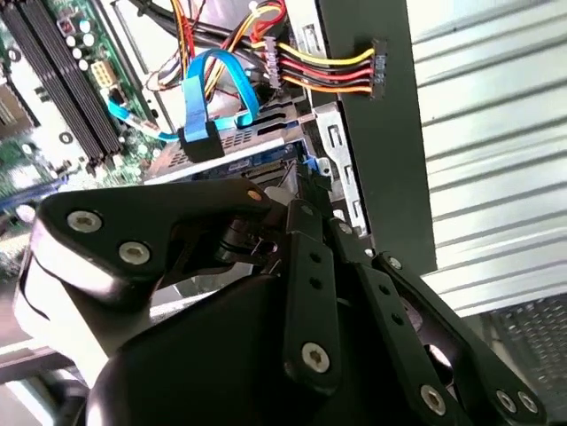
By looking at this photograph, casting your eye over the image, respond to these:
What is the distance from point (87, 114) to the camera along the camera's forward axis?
31.1 cm

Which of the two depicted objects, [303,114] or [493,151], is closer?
[303,114]

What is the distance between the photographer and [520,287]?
0.466 m

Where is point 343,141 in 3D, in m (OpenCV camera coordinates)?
(0.032, -0.036, 0.181)

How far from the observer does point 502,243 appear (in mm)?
431

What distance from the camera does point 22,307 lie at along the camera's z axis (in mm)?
82

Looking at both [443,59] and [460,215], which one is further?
[460,215]

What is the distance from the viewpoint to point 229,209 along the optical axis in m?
0.105

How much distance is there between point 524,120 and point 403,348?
379 mm

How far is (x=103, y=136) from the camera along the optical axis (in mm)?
321

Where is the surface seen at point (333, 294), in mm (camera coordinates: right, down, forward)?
(13, 20, 85)

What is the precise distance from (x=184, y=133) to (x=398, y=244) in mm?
142

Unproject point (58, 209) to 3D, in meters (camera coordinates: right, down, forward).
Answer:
(-0.046, 0.000, 0.071)

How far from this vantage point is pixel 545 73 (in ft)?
1.094

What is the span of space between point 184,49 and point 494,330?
0.650 metres

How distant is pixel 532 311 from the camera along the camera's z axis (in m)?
0.563

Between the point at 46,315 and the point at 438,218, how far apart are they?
41.1 cm

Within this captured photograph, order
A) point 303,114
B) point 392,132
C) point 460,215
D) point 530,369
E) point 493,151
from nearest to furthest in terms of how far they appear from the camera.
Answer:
point 392,132 → point 303,114 → point 493,151 → point 460,215 → point 530,369

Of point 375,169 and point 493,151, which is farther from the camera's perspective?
point 493,151

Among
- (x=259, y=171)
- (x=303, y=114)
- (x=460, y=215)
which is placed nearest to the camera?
(x=259, y=171)

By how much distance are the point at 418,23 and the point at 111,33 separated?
0.265m

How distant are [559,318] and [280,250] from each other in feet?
2.208

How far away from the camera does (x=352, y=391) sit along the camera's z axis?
0.069 metres
